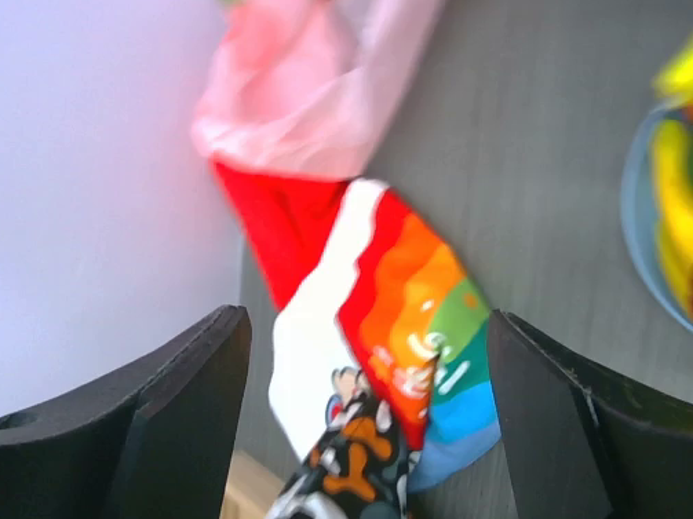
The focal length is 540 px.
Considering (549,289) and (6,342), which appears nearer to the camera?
(549,289)

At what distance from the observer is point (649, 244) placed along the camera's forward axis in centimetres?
33.6

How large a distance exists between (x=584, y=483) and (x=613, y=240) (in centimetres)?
33.5

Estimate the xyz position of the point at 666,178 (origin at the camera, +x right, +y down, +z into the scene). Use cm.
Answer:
(17.7, -4.5, 28.7)

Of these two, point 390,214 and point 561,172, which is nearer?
point 561,172

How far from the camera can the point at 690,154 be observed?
252mm

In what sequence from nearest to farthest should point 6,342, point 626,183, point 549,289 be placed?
point 626,183, point 549,289, point 6,342

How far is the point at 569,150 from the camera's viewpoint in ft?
1.29

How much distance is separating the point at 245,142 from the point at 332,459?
0.778 ft

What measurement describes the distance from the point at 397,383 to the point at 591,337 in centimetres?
15.2

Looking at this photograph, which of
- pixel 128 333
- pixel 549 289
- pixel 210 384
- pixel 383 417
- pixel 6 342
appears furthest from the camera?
pixel 128 333

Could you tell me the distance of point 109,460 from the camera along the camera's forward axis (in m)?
0.07

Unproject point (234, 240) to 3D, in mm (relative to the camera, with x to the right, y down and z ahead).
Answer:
(-136, -24, 672)

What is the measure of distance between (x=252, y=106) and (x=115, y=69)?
21.5 centimetres

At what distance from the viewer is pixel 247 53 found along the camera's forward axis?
435 millimetres

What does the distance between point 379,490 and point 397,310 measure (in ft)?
0.45

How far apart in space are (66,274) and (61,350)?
0.253 ft

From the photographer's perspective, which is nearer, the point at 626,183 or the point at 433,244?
the point at 626,183

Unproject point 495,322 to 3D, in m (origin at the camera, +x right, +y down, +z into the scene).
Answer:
(0.039, 0.017, 0.139)

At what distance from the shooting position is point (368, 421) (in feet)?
1.46

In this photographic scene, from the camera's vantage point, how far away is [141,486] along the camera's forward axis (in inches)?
3.26

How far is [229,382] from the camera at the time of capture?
5.18 inches

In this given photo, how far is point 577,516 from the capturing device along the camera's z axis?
0.275ft
